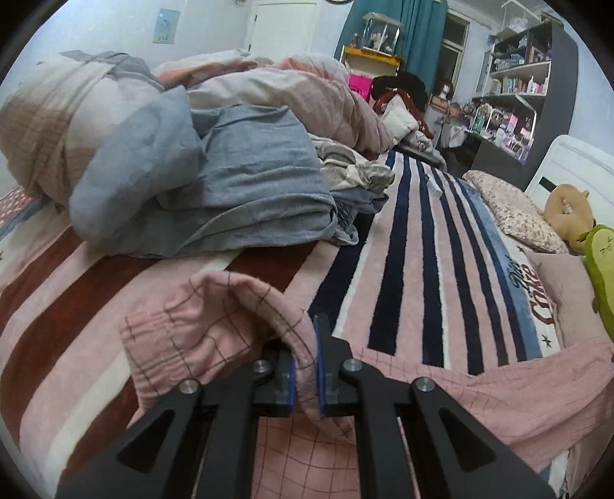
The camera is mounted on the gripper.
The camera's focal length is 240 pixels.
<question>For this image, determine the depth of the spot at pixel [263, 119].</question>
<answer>30.0 centimeters, roughly.</answer>
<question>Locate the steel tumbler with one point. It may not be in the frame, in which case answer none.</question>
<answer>none</answer>
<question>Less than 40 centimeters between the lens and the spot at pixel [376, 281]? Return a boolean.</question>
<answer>true</answer>
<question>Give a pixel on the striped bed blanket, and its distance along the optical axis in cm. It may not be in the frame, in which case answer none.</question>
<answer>[422, 250], 39.5 centimeters</answer>
